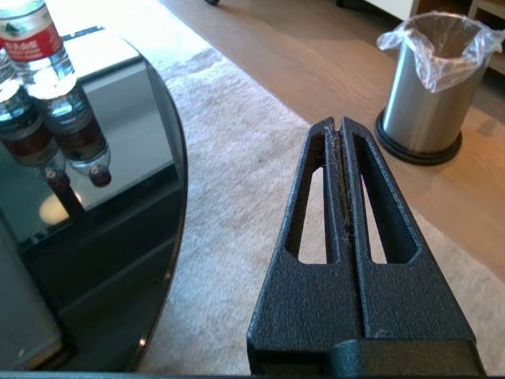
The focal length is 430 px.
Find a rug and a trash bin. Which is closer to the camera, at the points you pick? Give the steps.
Rug: pixel (243, 130), depth ≈ 115.0 cm
Trash bin: pixel (447, 44), depth ≈ 102.5 cm
Depths: 102.5 < 115.0
Answer: trash bin
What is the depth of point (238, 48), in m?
1.425
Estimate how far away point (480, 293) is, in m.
0.853
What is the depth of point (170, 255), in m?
0.376
